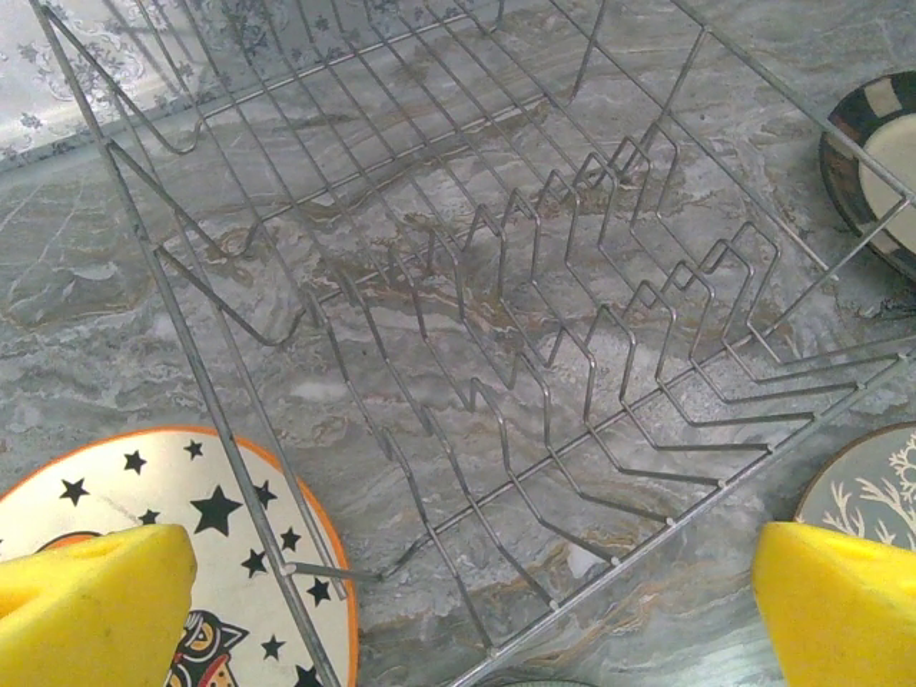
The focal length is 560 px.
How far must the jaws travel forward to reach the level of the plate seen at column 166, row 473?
17.0 cm.
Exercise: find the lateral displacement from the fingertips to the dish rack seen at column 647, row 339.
Right by 11.2 cm.
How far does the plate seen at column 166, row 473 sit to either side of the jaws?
Left by 16.4 cm.
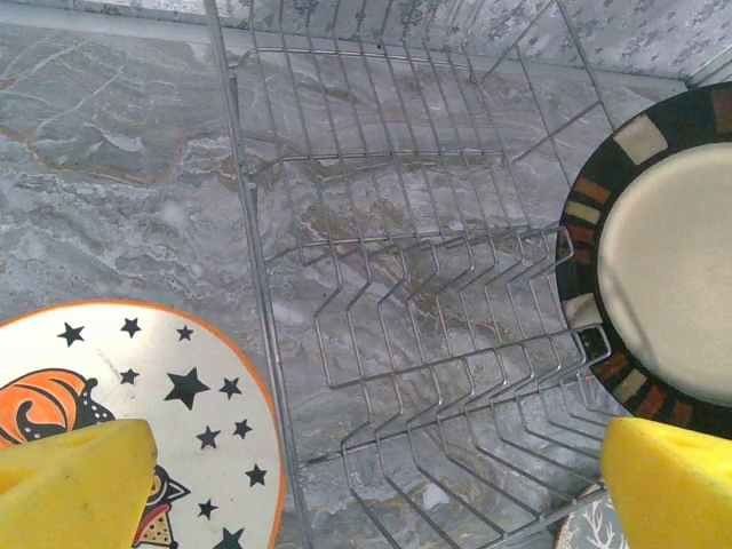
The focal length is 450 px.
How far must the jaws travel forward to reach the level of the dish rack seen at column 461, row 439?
20.1 cm.
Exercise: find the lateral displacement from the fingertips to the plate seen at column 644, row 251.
Right by 19.0 cm.
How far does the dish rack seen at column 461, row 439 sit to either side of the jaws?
Right by 6.9 cm.
